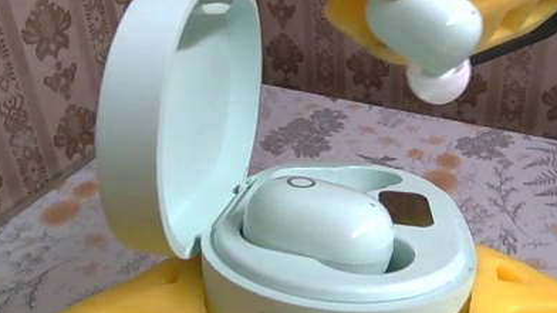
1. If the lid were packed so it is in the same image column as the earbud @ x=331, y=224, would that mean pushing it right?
yes
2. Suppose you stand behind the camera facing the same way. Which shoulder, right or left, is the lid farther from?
right
